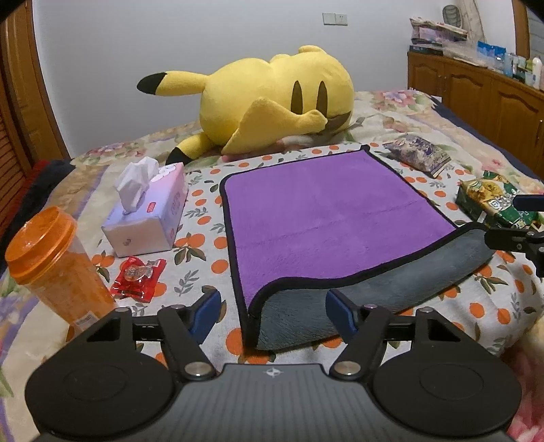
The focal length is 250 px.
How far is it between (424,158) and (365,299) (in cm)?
33.0

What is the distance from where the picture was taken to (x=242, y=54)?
1.234 meters

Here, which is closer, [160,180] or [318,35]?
[160,180]

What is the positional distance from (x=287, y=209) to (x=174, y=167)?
0.191 metres

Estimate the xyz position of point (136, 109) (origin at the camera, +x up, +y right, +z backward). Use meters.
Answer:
(0.800, -0.880, -1.291)

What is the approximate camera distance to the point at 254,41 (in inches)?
46.90

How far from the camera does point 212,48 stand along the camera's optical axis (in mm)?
1170

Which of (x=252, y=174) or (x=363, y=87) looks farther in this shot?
(x=363, y=87)

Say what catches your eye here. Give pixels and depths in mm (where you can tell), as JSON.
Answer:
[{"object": "tissue box", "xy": [149, 211], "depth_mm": 280}, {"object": "yellow plush toy", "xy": [272, 98]}, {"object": "orange bottle", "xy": [51, 262]}, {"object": "grey underside", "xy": [367, 298], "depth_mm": 211}, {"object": "purple towel", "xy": [326, 218], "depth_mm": 318}, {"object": "red wrapper", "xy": [140, 275], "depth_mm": 259}]

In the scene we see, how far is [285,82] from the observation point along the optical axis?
499 mm

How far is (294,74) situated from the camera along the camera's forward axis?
49.7 centimetres

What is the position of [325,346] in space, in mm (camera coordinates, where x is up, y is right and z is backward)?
(-93, 43, -196)

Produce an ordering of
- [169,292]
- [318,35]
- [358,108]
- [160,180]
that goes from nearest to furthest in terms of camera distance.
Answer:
[169,292] → [160,180] → [358,108] → [318,35]

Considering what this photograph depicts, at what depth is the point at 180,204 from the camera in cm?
35.9

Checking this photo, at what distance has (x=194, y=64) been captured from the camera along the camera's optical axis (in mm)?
1210

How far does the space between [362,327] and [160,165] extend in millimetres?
630

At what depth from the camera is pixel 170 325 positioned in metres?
0.082

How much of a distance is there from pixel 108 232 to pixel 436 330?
34.2 cm
